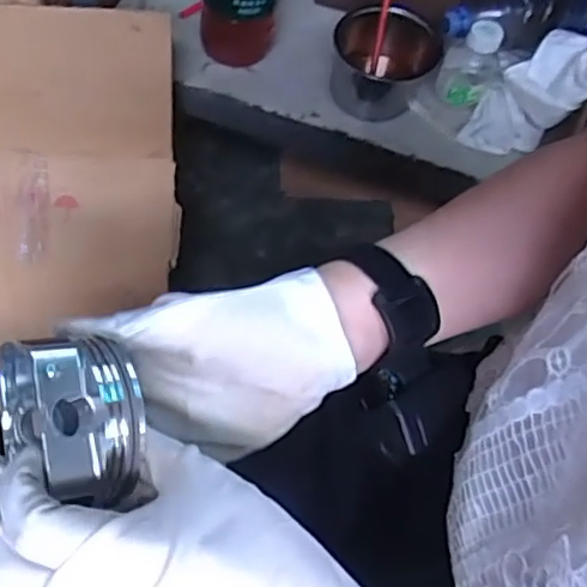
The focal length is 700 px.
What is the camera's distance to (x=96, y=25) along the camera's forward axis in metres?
0.836

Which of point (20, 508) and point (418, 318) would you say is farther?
point (418, 318)

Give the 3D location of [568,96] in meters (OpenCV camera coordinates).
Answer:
(0.324, -0.235, 0.932)

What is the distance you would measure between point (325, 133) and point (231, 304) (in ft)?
2.273

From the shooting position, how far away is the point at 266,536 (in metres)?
0.256

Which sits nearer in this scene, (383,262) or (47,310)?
(383,262)

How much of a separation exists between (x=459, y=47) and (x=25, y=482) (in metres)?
0.874

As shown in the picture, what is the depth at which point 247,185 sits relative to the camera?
4.550ft

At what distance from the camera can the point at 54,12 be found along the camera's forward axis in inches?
32.23

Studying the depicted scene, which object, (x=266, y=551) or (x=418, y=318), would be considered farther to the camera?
(x=418, y=318)

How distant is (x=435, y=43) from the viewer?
39.21 inches

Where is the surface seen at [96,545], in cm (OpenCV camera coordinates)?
(-6.9, 8.8, 23.3)

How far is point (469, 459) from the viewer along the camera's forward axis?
345 mm

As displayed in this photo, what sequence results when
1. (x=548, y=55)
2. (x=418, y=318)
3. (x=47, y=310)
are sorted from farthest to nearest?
1. (x=47, y=310)
2. (x=548, y=55)
3. (x=418, y=318)

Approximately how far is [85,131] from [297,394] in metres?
0.704

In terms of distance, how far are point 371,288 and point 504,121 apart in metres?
0.687

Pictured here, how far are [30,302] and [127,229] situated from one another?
19.4cm

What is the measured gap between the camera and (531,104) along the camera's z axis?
962 millimetres

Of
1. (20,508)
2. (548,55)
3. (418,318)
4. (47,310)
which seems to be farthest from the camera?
(47,310)

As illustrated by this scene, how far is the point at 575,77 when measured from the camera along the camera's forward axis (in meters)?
0.929

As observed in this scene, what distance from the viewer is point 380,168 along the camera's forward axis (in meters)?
1.026

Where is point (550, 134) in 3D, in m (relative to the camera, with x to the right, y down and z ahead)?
(0.316, -0.198, 0.968)

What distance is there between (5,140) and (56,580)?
812 mm
